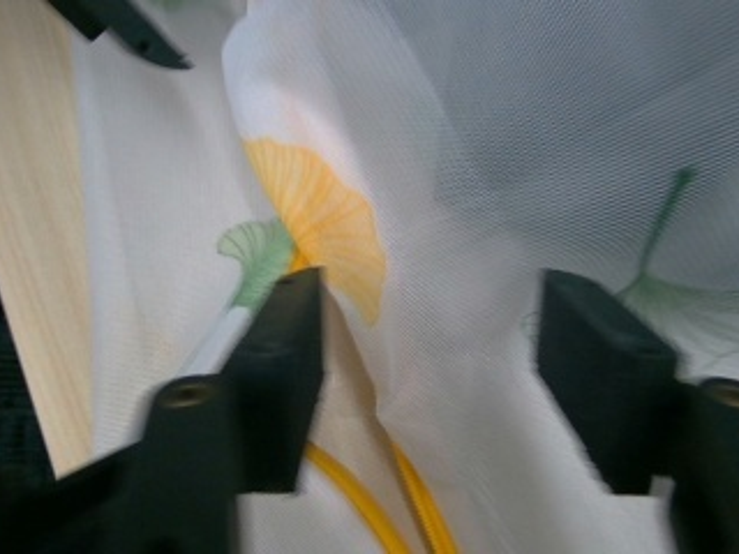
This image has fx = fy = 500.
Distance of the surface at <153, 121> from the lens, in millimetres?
Approx. 165 mm
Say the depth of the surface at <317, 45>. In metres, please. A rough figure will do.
Approx. 0.15 m
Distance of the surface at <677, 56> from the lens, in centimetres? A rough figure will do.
Approx. 13 cm
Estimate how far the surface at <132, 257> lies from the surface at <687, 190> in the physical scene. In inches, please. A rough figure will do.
Approx. 6 in
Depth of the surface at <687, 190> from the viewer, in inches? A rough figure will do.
Approx. 5 in
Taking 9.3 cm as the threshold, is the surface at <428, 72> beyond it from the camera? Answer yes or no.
Yes
